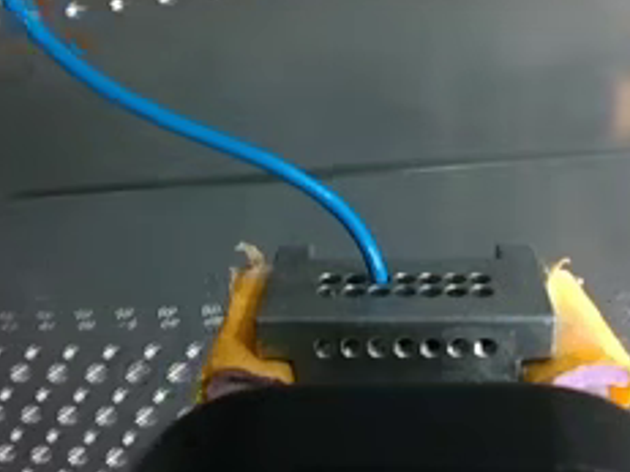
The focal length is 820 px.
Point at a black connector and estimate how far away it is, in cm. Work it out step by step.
Position in the image: (410, 328)
Endpoints: (260, 313), (552, 313)
Apparent size = 552 − 260 = 292 px
Physical size ≈ 4.0 cm
Depth = focal length × physical size ÷ apparent size = 820 × 4.0 ÷ 292 = 11.2 cm
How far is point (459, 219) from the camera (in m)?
0.288
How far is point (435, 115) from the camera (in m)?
0.281
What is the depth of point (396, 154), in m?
0.289
